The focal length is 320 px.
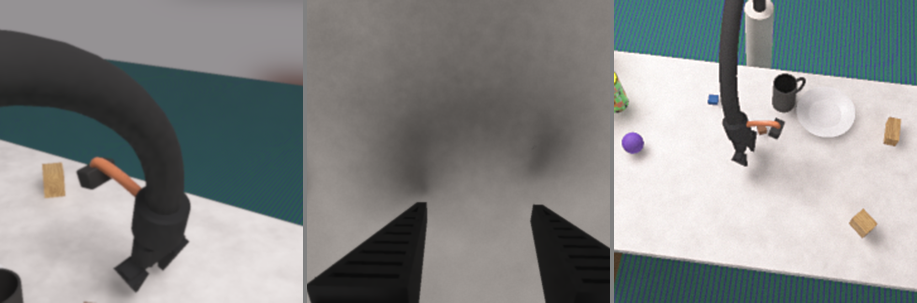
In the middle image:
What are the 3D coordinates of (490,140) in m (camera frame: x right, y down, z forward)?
(0.015, -0.005, 0.151)

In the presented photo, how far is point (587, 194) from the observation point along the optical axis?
6.51 inches

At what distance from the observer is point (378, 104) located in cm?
13.9

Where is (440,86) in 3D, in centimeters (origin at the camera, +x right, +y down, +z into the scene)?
(-0.8, -2.9, 14.2)

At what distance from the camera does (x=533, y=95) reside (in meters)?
0.150

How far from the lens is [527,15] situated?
14.2cm

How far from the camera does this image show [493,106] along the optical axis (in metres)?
0.148

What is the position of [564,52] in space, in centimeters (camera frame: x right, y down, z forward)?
(4.9, -4.6, 14.8)

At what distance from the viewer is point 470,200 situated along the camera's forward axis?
0.510 ft

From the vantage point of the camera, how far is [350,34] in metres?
0.132

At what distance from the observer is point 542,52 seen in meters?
0.146

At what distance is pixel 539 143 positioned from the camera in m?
0.155
